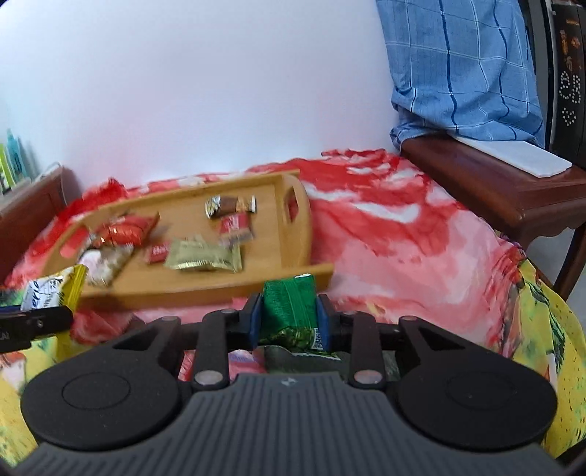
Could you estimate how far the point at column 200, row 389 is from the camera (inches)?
2.1 inches.

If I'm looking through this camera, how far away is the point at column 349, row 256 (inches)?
10.7 inches.

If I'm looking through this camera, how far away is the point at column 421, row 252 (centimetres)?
27.1 centimetres.

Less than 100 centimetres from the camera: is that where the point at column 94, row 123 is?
Yes.

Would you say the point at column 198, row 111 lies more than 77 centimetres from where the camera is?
No.

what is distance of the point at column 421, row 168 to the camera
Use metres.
0.500 metres.

